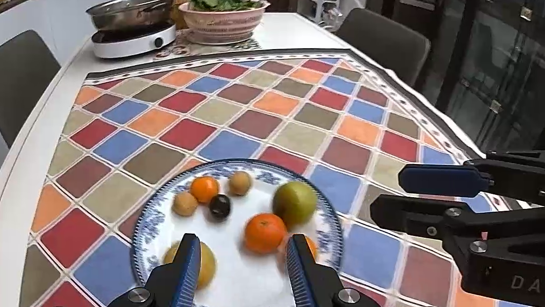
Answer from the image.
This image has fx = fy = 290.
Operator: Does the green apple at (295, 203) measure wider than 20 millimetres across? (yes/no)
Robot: yes
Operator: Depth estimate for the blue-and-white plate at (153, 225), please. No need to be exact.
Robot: roughly 30 centimetres
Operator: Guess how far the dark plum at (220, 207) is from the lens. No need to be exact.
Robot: roughly 30 centimetres
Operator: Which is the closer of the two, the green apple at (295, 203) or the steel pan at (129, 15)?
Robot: the green apple
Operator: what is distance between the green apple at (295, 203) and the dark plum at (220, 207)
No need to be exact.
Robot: roughly 8 centimetres
